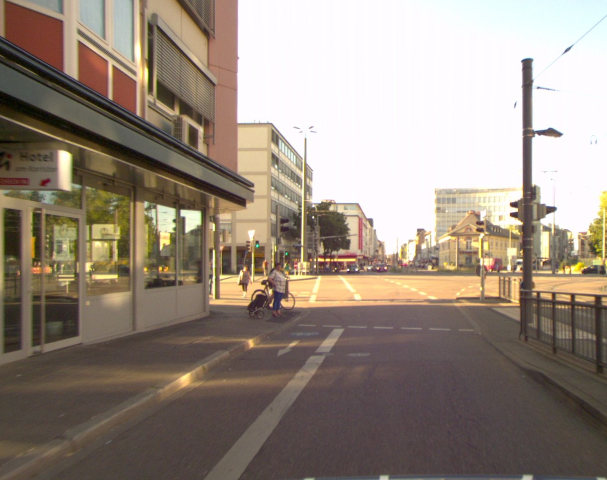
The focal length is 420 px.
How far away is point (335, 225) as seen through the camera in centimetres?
6666

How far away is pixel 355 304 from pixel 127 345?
10.1m

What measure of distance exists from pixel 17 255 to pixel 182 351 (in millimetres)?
2896

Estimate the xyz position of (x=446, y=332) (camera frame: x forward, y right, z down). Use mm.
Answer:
(9643, 3495, 2240)

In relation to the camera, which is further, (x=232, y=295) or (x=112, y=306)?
(x=232, y=295)

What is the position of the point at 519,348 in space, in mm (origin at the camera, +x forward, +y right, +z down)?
(7362, 4138, 2069)

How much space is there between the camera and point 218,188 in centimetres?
1069

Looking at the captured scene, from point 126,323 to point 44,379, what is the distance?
2.83m

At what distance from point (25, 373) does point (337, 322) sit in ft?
24.2

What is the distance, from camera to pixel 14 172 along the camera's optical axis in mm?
6149

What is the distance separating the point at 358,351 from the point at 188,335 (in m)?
4.11

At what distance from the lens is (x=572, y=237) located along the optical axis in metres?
55.3

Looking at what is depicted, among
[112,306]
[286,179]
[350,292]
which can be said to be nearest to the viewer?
[112,306]

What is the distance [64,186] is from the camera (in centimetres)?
629

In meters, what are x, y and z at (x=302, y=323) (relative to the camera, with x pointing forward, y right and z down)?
(12.51, 0.10, 2.45)

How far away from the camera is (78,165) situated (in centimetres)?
697

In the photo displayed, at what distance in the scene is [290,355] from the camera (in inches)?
319

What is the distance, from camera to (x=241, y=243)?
2269 inches

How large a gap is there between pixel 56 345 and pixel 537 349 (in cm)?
899

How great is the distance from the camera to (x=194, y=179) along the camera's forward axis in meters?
9.42

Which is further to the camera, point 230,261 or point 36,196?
point 230,261

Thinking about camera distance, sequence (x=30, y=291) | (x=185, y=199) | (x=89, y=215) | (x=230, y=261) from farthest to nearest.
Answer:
(x=230, y=261) > (x=89, y=215) > (x=185, y=199) > (x=30, y=291)

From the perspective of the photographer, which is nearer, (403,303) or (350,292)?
(403,303)
